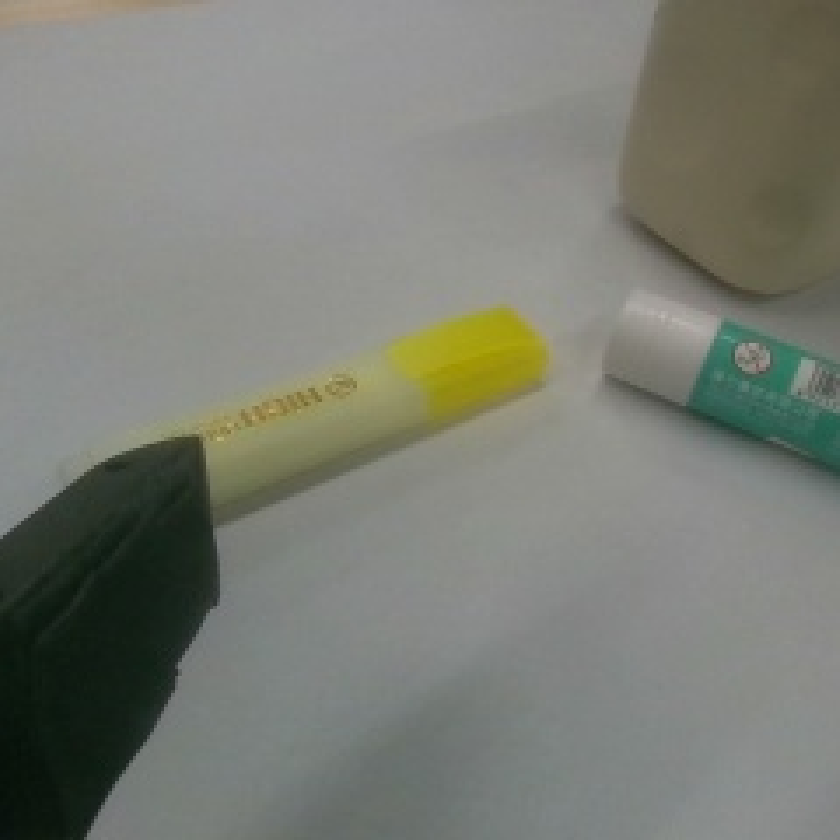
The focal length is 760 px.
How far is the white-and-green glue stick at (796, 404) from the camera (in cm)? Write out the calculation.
Real size ≈ 2.3 cm
Opposite edges: (781, 444), (814, 360)
Size in the image = √((814 - 781)² + (444 - 360)²) = 90 px
Distance from the camera = focal length × real size / size in the image = 760 × 2.3 / 90 = 19.4 cm
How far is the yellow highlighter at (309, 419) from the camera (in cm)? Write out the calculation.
Real size ≈ 2.3 cm
Opposite edges: (295, 378), (325, 464)
Size in the image = √((325 - 295)² + (464 - 378)²) = 91 px
Distance from the camera = focal length × real size / size in the image = 760 × 2.3 / 91 = 19.2 cm
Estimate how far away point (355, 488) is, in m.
0.183
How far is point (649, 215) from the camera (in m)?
0.262
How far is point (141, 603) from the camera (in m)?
0.073
